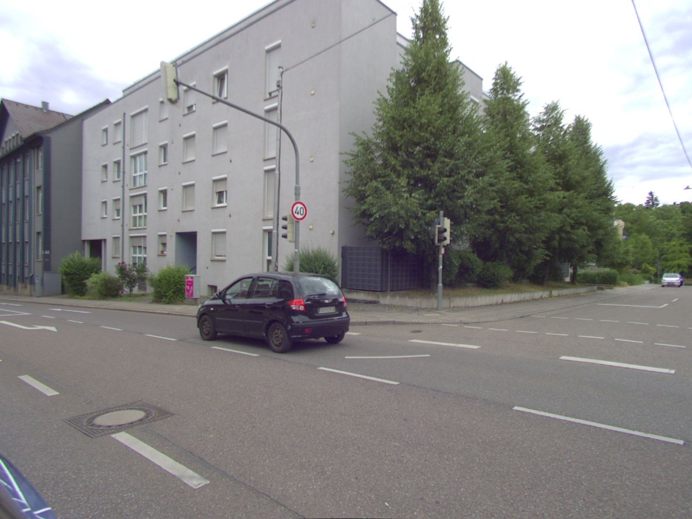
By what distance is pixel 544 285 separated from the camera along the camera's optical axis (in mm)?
25904

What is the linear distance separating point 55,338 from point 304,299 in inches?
244

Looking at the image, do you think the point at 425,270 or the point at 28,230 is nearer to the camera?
the point at 425,270

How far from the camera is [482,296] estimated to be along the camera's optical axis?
1672 cm

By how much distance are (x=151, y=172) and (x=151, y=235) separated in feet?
13.0

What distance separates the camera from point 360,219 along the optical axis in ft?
53.3

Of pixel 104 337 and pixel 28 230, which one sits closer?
pixel 104 337

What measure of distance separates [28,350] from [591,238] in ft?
84.8

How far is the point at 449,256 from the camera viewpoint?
16.3 m

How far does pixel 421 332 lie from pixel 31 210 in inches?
1559

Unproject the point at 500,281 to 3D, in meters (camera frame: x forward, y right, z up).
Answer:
(20.03, 7.20, -1.00)

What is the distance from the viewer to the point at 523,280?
78.3 ft

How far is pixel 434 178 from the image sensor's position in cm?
1449

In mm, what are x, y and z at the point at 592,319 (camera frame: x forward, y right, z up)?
(13245, 7603, -1804)

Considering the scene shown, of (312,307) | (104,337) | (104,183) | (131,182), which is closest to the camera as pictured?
(312,307)

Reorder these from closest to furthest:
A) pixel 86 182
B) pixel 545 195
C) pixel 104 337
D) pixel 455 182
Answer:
1. pixel 104 337
2. pixel 455 182
3. pixel 545 195
4. pixel 86 182

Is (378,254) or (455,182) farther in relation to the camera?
(378,254)

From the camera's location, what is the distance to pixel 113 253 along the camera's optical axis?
32.4 metres

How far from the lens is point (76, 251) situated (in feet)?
120

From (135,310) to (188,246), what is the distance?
8065 mm

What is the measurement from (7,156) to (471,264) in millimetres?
44394

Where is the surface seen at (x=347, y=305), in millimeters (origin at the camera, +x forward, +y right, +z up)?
(7677, 26, -807)

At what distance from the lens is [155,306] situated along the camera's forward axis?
803 inches
